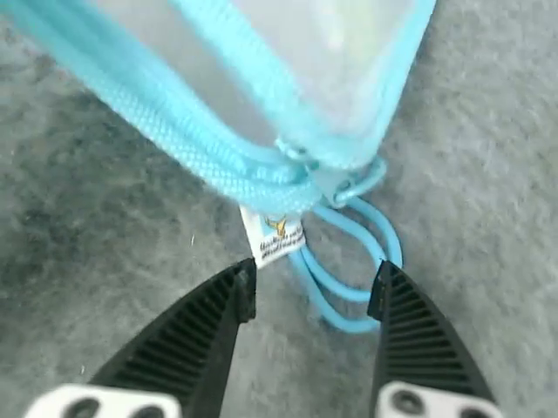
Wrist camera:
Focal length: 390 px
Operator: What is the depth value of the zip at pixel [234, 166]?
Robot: approximately 128 millimetres
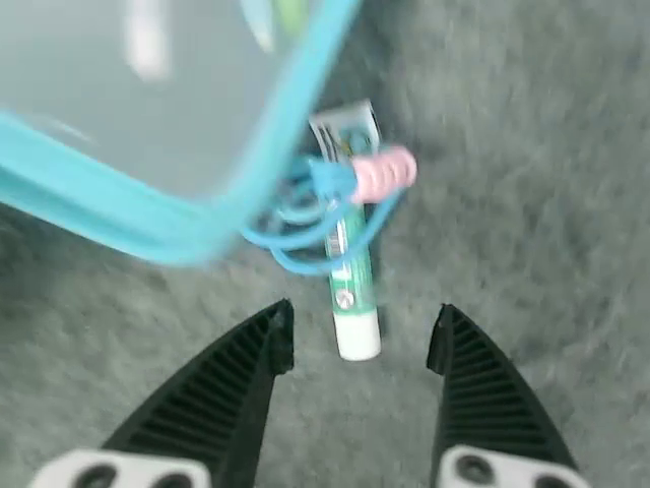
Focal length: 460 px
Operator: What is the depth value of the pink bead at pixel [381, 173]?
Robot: approximately 184 millimetres
